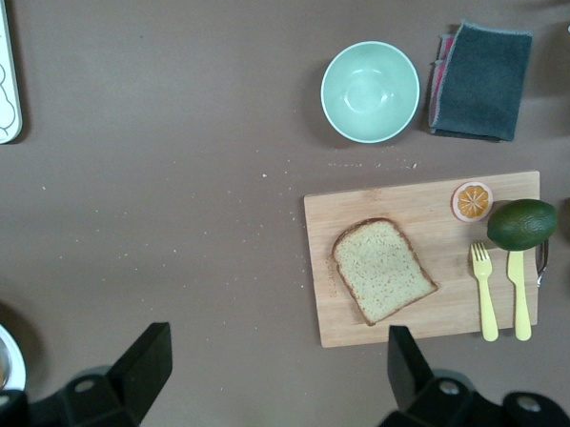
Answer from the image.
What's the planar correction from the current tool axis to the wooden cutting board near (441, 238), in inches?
8.1 in to the right, 1.5 in down.
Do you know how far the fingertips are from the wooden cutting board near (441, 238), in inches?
~16.2 in.
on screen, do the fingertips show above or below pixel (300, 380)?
Above.
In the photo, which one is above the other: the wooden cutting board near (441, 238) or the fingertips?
The wooden cutting board near (441, 238).
